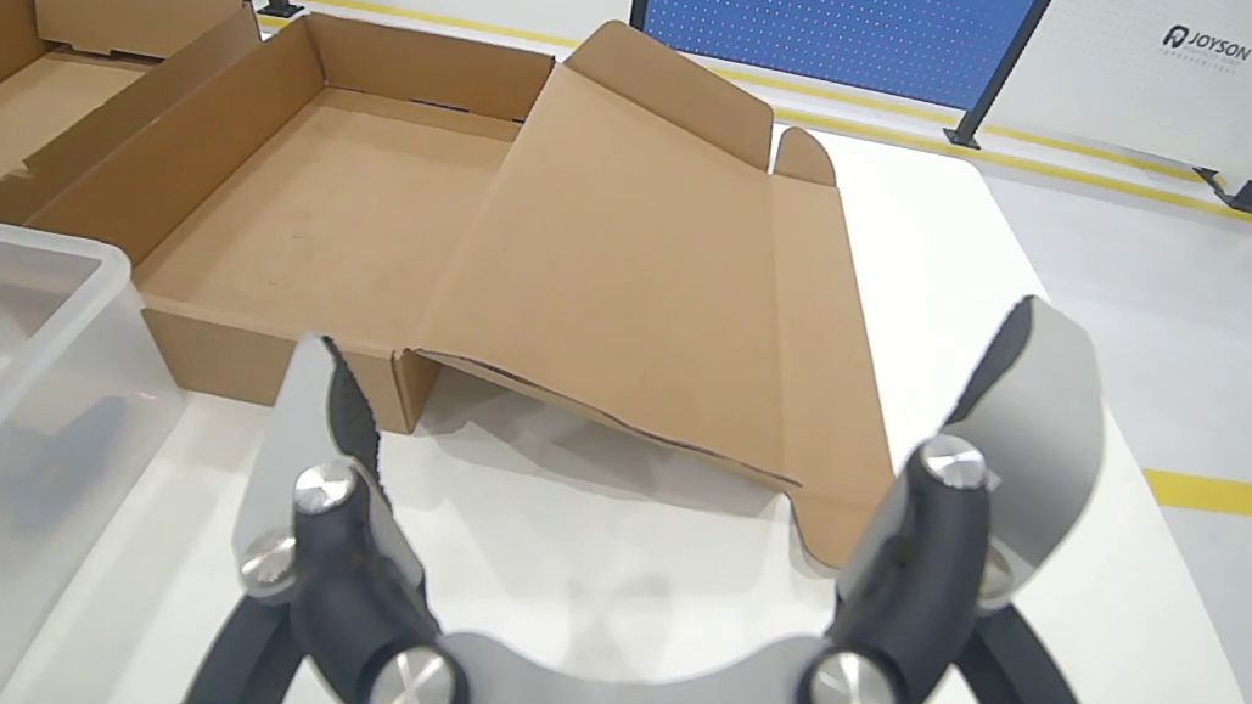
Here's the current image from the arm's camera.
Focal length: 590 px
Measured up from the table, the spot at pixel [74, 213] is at 53 mm.
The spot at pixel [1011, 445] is 219 mm above the table.
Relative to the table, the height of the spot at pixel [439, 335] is 67 mm.
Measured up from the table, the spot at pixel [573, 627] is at 0 mm.
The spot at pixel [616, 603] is 0 mm above the table.
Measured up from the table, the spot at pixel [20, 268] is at 84 mm.
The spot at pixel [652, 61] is 75 mm above the table.
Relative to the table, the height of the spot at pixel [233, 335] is 59 mm.
